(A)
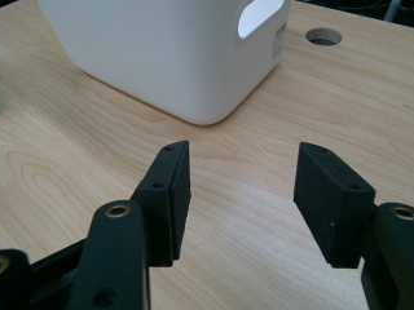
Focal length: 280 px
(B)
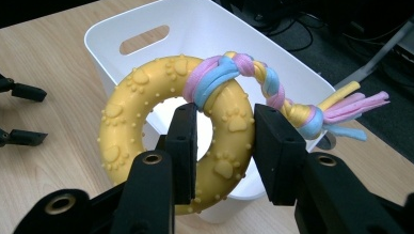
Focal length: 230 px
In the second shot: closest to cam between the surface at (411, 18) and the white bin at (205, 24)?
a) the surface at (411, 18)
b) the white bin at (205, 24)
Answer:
b) the white bin at (205, 24)
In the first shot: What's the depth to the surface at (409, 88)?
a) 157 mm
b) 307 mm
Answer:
b) 307 mm
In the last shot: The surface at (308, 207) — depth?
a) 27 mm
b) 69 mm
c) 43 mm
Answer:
b) 69 mm
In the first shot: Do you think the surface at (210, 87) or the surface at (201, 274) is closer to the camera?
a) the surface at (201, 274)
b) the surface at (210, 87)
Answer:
a) the surface at (201, 274)
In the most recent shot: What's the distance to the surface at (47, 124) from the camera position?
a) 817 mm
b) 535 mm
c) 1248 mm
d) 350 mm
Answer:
d) 350 mm
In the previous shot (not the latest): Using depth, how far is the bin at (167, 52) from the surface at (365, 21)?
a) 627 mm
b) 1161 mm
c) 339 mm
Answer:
c) 339 mm
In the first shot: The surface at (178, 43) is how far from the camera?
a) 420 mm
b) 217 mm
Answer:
b) 217 mm
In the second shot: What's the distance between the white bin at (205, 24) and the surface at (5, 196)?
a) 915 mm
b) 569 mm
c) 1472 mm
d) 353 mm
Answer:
d) 353 mm
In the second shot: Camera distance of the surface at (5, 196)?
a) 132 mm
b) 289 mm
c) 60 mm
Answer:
b) 289 mm
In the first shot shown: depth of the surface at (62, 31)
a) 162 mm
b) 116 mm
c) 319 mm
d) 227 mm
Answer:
c) 319 mm
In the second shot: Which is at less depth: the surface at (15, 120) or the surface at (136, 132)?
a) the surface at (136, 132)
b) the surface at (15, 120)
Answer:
a) the surface at (136, 132)
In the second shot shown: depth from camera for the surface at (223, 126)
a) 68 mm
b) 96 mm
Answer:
b) 96 mm
